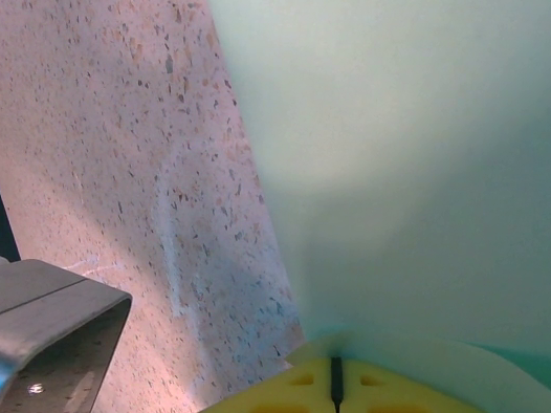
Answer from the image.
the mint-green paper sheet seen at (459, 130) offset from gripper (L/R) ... right by 0.7 inches
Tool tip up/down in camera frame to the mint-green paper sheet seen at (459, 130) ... up
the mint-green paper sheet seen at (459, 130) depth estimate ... 2.3 inches
